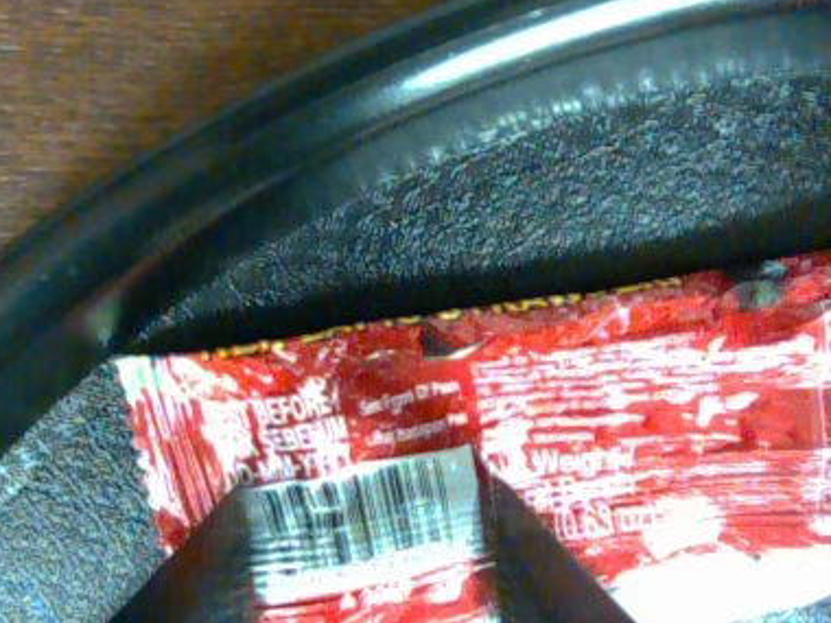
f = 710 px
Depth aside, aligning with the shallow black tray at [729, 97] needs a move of 4.5 cm right and 5.2 cm up.
